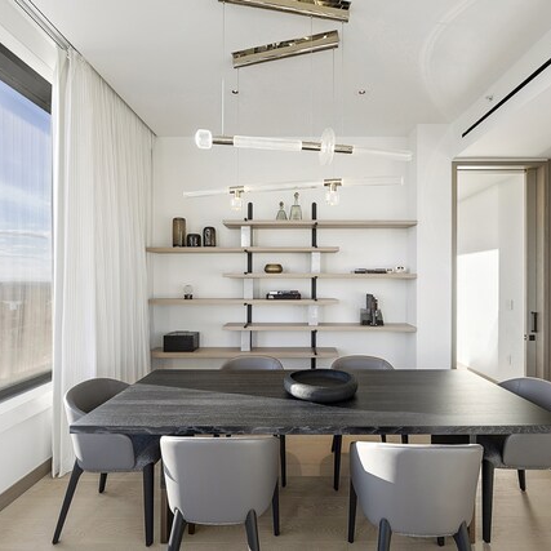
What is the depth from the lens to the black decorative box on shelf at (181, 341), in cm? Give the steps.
Edges: (162, 341), (200, 341)
True size parallel to the image plane ≈ 37.6 cm
Size in the image = 200 - 162 = 38 px
Focal length ≈ 400 px
Distance from the camera = focal length * true size / size in the image = 400 * 37.6 / 38 = 395.8 cm
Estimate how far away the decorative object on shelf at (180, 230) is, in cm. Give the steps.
Edges: (179, 217), (179, 246)
True size parallel to the image plane ≈ 30.7 cm
Size in the image = 246 - 217 = 29 px
Distance from the camera = focal length * true size / size in the image = 400 * 30.7 / 29 = 423.4 cm
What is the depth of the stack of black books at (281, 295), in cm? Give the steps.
Edges: (265, 295), (301, 295)
True size parallel to the image plane ≈ 36.6 cm
Size in the image = 301 - 265 = 36 px
Distance from the camera = focal length * true size / size in the image = 400 * 36.6 / 36 = 406.7 cm
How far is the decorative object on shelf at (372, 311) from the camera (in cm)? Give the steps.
Edges: (371, 293), (371, 326)
True size parallel to the image plane ≈ 33.2 cm
Size in the image = 326 - 293 = 33 px
Distance from the camera = focal length * true size / size in the image = 400 * 33.2 / 33 = 402.4 cm
